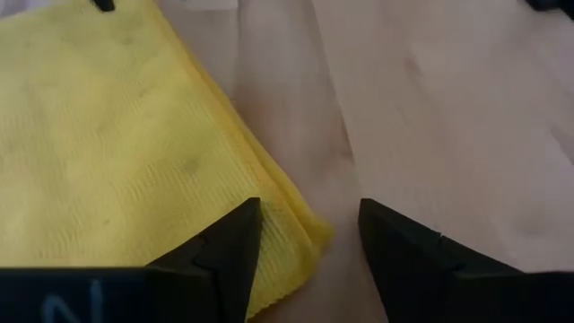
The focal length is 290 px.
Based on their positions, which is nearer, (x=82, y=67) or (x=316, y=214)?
(x=316, y=214)

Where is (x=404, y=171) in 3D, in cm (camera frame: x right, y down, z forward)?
(4.7, 0.3, 11.8)

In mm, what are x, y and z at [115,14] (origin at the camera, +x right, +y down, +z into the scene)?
(-97, -83, 160)

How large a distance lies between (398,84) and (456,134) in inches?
1.40

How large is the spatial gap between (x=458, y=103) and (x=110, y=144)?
0.515 feet

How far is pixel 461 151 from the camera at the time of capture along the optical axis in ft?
0.403

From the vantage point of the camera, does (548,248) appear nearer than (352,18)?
Yes

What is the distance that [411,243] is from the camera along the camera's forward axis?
71 mm

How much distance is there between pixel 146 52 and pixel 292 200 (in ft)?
0.355

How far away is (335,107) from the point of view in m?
0.134

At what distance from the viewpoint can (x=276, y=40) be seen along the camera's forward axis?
0.155 meters

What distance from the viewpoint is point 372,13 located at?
167 millimetres

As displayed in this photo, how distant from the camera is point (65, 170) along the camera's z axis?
117 millimetres

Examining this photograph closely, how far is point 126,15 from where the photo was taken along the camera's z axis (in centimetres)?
15.9

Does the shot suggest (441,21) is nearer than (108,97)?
No

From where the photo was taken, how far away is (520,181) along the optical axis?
0.116m

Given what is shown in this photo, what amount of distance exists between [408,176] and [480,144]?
0.038 metres
